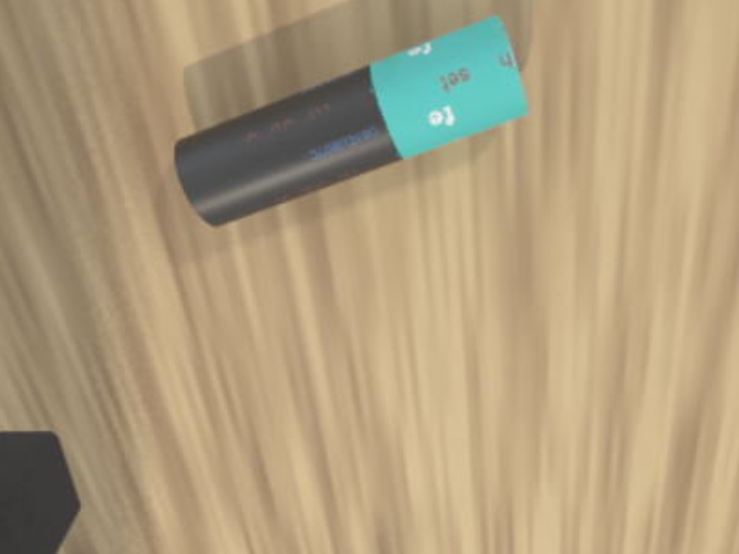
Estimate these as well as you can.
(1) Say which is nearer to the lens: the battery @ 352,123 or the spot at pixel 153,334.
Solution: The battery @ 352,123
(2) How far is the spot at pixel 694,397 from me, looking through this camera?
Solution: ~18.2 centimeters
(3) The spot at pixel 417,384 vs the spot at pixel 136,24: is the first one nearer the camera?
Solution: No
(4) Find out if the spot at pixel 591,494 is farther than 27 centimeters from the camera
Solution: No
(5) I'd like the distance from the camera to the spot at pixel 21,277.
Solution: ~17.4 centimeters
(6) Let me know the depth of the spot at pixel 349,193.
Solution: ~16.0 centimeters
